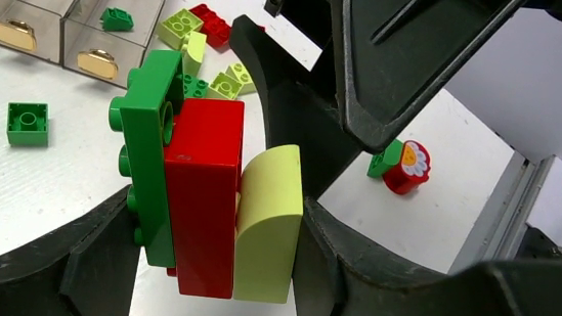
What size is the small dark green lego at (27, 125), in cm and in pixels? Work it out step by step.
Physical span ≈ 3.8 cm
Edges: (27, 103), (27, 145)
Span in pixels = 145 - 103 = 42 px
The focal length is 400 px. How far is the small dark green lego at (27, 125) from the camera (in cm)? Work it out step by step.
Depth = focal length · physical span / span in pixels = 400 · 3.8 / 42 = 36.2 cm
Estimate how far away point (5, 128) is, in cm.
36.0
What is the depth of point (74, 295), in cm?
8.2
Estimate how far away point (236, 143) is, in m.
0.11
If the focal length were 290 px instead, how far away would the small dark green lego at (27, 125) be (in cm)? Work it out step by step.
Depth = focal length · physical span / span in pixels = 290 · 3.8 / 42 = 26.2 cm
